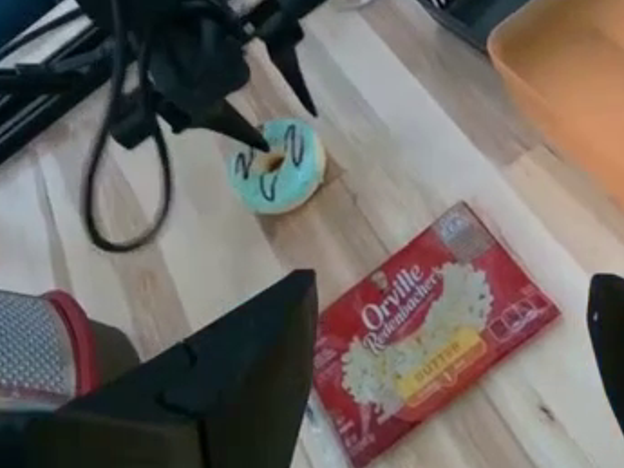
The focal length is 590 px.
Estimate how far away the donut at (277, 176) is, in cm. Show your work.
Physical size: about 7.8 cm
Edges: (244, 202), (314, 132)
Apparent size = sqrt((314 - 244)^2 + (202 - 132)^2) = 99 px
Depth = focal length * physical size / apparent size = 590 * 7.8 / 99 = 46.5 cm
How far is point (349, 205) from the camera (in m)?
0.462
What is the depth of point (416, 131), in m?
0.470
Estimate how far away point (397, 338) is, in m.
0.388
